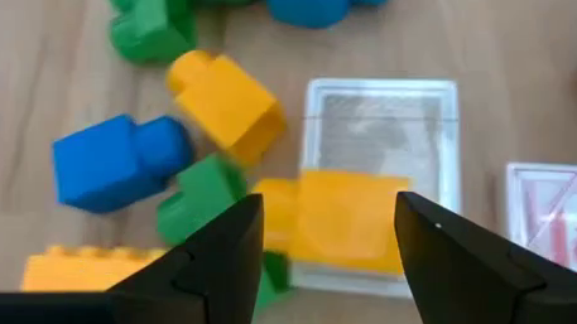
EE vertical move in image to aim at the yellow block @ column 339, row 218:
down
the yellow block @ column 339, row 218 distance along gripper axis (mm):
21
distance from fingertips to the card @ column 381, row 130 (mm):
76
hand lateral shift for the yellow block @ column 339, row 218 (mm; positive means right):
6
